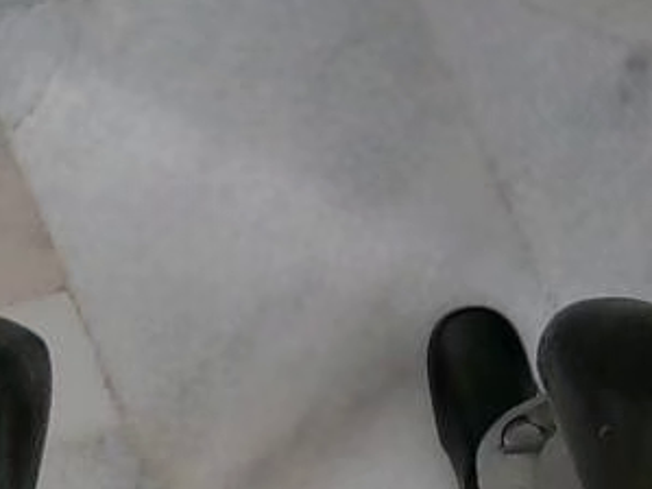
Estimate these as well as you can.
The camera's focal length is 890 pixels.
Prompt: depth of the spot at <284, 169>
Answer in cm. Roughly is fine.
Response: 66 centimetres

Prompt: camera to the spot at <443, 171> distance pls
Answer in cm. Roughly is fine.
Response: 65 centimetres

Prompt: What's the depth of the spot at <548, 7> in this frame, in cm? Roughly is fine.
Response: 65 centimetres

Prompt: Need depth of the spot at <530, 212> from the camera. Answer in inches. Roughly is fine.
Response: 25 inches

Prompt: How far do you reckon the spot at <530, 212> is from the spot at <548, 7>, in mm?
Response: 146 millimetres

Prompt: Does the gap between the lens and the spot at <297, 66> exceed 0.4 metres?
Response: yes

